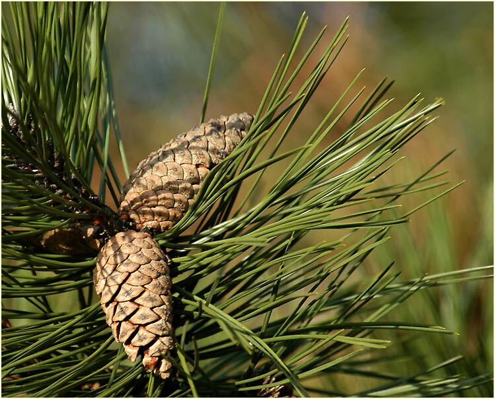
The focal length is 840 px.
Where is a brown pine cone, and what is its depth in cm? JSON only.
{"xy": [137, 296], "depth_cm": 33.2}
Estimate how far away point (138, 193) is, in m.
0.359
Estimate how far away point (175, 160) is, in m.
0.364
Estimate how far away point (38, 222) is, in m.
0.330
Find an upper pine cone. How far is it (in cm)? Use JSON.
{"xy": [179, 172], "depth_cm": 36.1}
